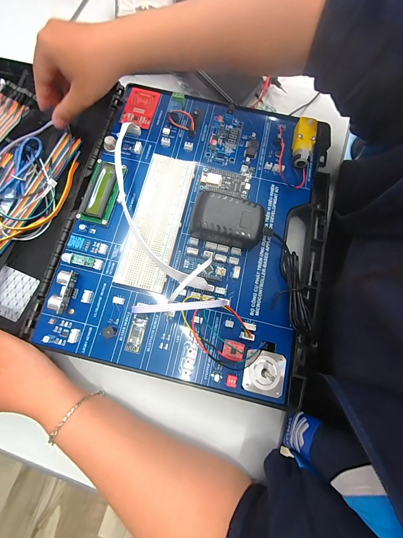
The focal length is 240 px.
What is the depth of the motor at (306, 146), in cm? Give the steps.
Opposite edges: (308, 117), (299, 169)
Real size ≈ 6.7 cm
Apparent size = sqrt((308 - 299)^2 + (169 - 117)^2) = 53 px
Depth = focal length * real size / apparent size = 240 * 6.7 / 53 = 30.3 cm
